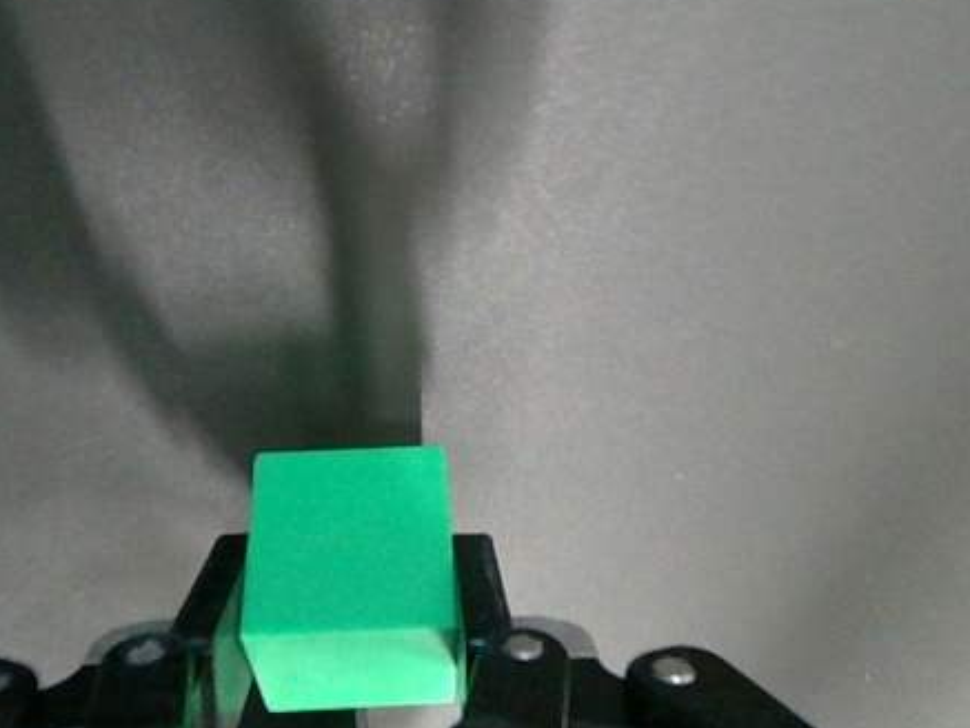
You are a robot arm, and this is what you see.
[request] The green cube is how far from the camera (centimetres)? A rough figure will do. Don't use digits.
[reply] fourteen centimetres
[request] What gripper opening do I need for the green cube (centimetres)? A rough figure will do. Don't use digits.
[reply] three centimetres
